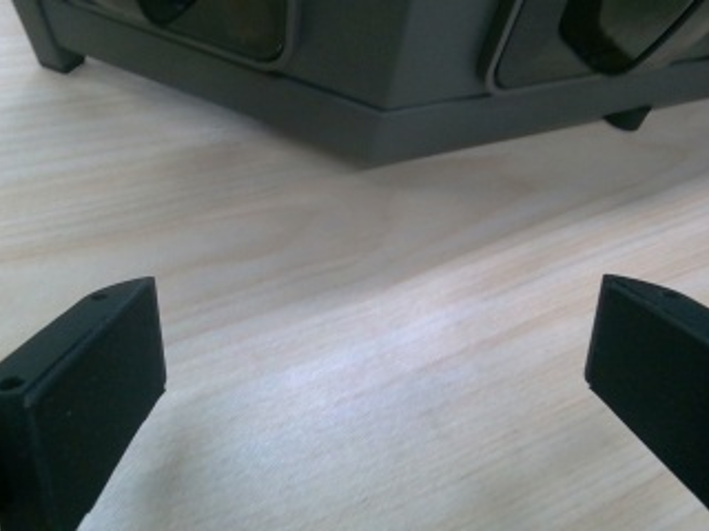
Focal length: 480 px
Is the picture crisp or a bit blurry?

It's a bit blurry, with soft detail in the wood grain.

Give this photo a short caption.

Gripper fingers above a pale wooden surface

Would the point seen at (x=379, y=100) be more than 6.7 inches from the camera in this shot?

no

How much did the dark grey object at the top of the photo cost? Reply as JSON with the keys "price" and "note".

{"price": null, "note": "The photo doesn't show what it cost."}

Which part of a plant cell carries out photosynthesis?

The chloroplast

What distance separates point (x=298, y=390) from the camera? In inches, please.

5.0 inches

